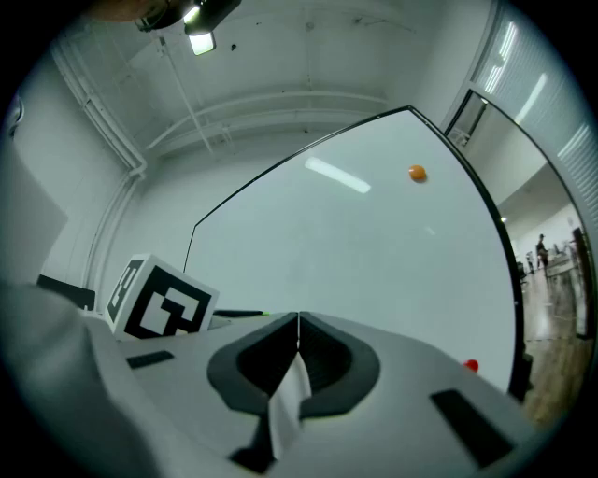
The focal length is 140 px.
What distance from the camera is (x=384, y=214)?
8.20 inches

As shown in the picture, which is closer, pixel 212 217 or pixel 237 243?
pixel 237 243

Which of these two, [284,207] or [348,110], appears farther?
[348,110]

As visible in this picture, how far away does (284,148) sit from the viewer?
167.3cm

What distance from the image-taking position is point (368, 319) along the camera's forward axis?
17.2 centimetres

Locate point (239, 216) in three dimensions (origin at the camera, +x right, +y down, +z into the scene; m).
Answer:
(-0.212, -0.081, 0.470)

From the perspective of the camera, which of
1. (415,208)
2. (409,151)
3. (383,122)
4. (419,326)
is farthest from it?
(383,122)

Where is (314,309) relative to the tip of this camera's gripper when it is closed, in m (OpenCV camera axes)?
(0.031, 0.065, 0.115)

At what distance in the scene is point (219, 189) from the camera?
1.408m

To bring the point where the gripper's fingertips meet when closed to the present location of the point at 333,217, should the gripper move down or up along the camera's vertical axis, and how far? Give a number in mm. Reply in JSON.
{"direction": "up", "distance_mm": 95}

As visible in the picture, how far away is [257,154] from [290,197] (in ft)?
5.611

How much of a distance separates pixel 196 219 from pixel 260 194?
1.240 meters

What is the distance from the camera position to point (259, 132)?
1.849 m

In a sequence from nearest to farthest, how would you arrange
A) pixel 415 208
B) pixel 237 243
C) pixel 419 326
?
pixel 419 326 → pixel 415 208 → pixel 237 243

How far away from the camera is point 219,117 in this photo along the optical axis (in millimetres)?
1503

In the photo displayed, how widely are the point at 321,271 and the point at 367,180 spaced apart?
7.50 inches

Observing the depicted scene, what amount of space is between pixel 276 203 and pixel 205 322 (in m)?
0.329

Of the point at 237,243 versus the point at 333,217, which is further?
the point at 237,243

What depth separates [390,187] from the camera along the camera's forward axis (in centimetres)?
21.5

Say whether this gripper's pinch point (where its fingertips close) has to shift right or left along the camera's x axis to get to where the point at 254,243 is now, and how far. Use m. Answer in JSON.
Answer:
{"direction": "left", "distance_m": 0.115}

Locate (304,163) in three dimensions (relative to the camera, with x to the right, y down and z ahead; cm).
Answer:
(1.1, -21.0, 36.7)

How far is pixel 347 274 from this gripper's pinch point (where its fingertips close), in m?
0.134

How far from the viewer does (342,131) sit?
1.086 feet

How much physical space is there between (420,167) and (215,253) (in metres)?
0.641

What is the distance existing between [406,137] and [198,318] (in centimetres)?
43.2

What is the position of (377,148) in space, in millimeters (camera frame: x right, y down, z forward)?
(167, -194, 251)

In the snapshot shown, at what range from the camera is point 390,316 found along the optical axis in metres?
0.158
